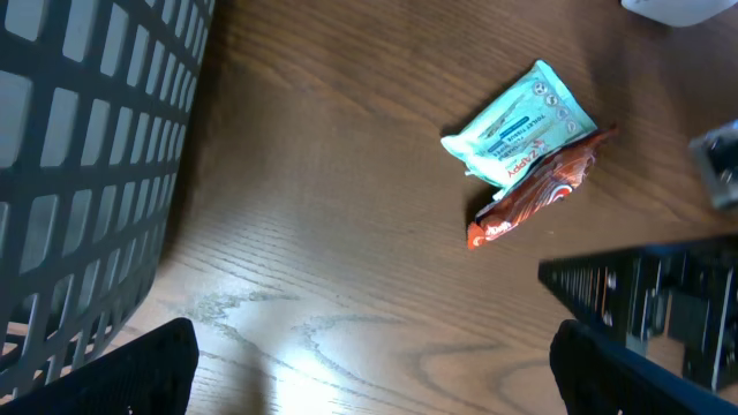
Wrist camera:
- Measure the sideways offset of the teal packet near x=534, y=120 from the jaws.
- 147 mm right
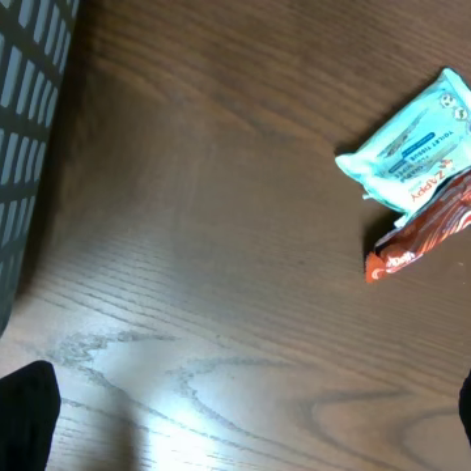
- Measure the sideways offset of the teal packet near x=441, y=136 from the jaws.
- 148 mm right
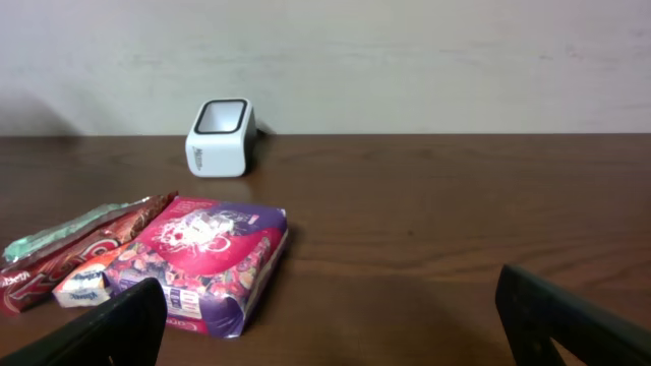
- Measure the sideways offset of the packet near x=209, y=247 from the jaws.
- 96 mm left
